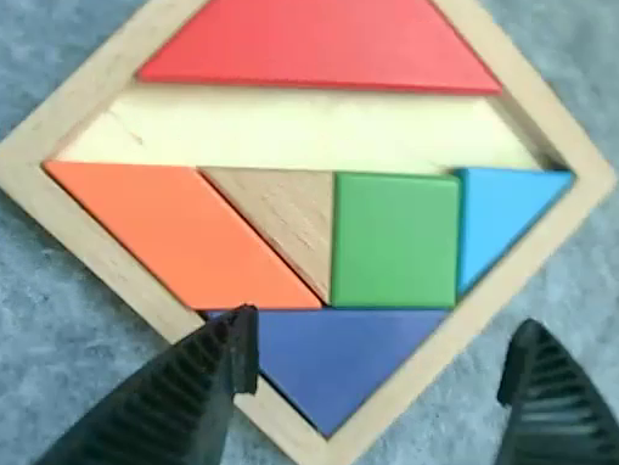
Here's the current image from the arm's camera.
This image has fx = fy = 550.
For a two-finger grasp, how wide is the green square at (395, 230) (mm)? About 37 mm, judging by the image.
